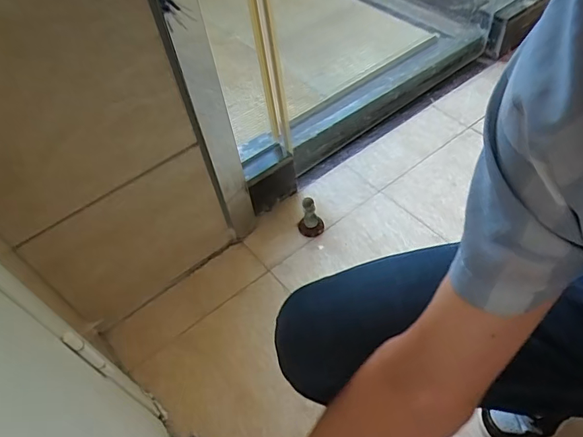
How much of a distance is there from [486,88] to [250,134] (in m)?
0.63

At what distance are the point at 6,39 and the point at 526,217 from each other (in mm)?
519

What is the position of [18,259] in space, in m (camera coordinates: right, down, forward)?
(-0.368, 0.056, 0.619)

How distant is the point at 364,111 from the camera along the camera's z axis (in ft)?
3.49

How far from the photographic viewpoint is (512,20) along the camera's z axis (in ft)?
3.70

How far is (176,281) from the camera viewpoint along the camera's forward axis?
2.791ft

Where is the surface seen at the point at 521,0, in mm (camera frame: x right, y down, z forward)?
(608, -574, 1157)

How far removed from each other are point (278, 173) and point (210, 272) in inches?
9.26

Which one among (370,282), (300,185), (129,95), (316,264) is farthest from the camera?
(300,185)

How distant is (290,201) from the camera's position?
957mm

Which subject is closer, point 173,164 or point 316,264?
point 173,164

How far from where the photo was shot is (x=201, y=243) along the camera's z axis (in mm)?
856

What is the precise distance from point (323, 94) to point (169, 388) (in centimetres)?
79.4

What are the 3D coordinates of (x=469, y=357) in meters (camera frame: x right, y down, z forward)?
(0.123, 0.096, 0.304)

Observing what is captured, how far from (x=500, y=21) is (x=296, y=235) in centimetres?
81.6

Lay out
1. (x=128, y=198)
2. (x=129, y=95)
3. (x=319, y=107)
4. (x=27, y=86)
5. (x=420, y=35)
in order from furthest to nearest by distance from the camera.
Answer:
(x=420, y=35), (x=319, y=107), (x=128, y=198), (x=129, y=95), (x=27, y=86)

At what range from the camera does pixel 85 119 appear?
1.905 feet

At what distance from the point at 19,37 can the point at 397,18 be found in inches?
44.39

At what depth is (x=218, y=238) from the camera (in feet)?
2.90

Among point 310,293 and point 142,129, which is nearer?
point 310,293

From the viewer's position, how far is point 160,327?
807mm

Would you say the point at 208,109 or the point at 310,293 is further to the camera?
the point at 208,109

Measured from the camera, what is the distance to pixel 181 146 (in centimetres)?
68.6
